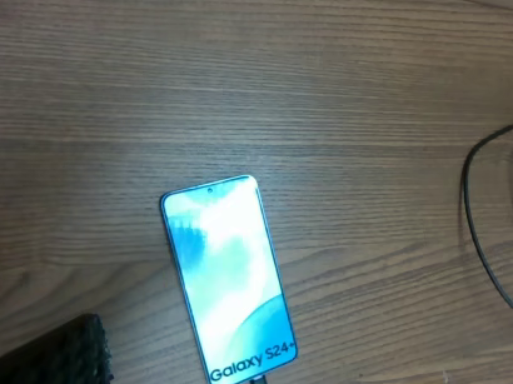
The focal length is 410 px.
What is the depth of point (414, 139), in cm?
40.0
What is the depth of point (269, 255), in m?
0.33
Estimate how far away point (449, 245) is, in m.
0.41
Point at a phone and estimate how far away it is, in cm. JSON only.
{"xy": [215, 219], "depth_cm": 31.5}
